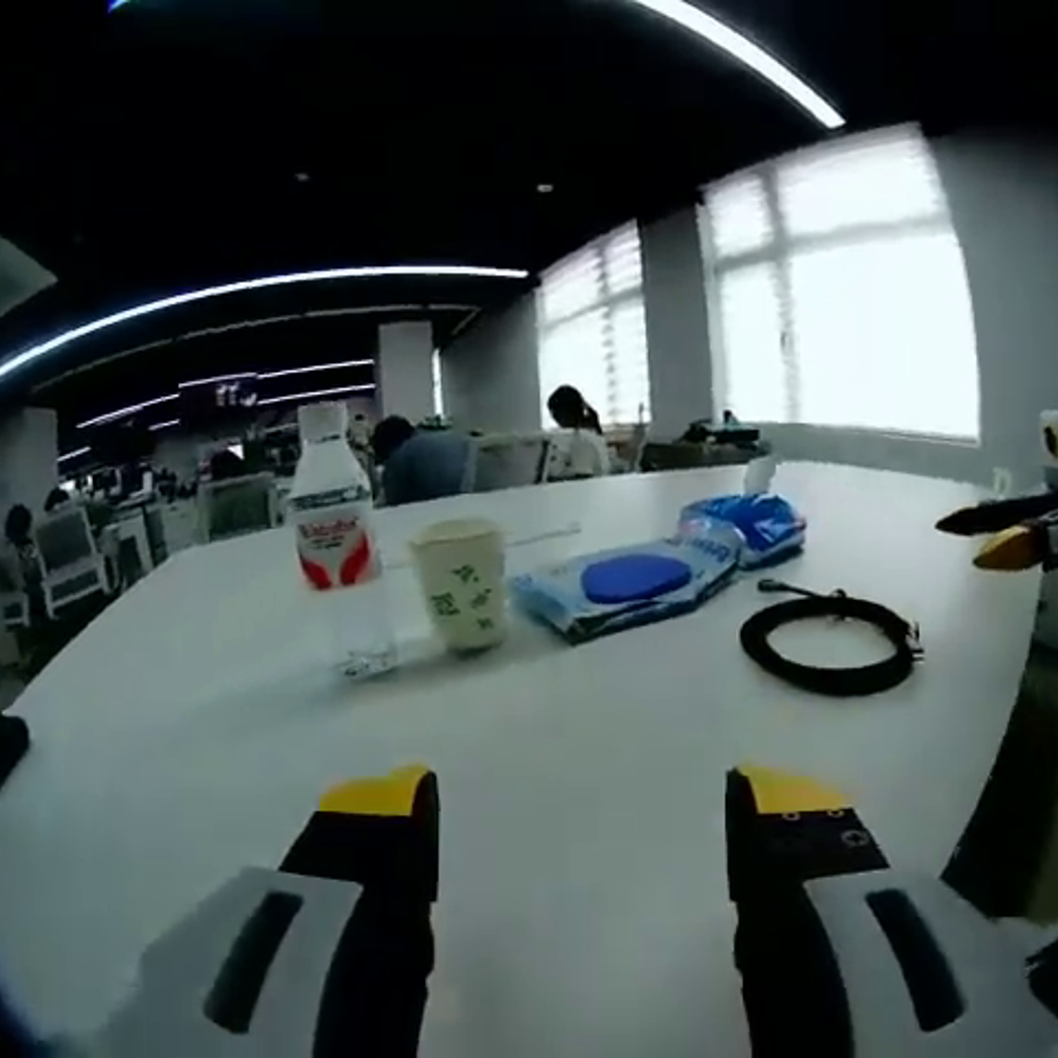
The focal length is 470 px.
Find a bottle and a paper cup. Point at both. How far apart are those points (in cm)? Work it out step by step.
Bottle: pixel (329, 501), depth ≈ 24.1 cm
Paper cup: pixel (457, 556), depth ≈ 28.8 cm
Offset in the image plane ≈ 7.5 cm
Depth offset = 28.8 - 24.1 = 4.7 cm
Total distance = √(offset in the image plane² + depth offset²) = √(7.5² + 4.7²) = 8.9 cm
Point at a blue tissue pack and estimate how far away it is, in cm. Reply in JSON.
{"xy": [589, 596], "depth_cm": 38.4}
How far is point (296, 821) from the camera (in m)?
0.15
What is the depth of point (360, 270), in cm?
330.7
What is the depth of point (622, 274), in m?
3.48
